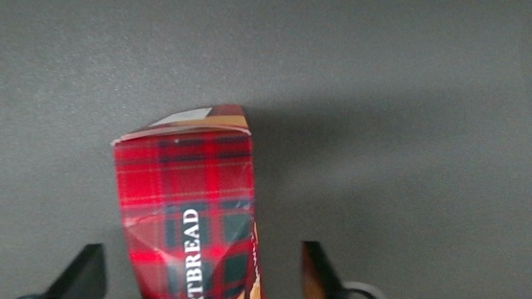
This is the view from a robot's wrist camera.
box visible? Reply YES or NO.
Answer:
YES
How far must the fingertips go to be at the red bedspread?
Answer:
not in view
